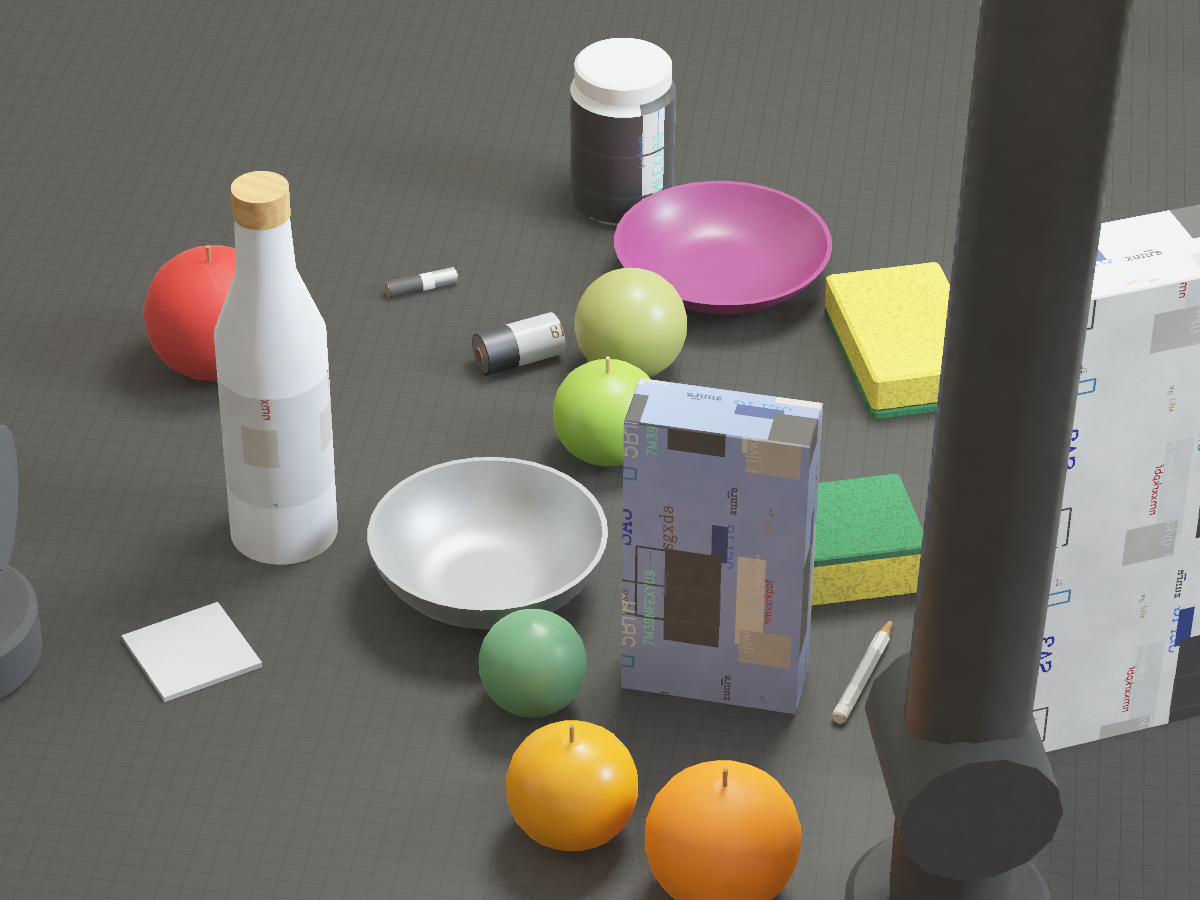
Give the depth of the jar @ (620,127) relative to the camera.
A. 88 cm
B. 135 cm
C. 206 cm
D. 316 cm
C
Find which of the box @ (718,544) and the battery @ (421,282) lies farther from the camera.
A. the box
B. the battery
B
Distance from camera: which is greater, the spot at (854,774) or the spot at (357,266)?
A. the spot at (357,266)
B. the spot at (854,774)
A
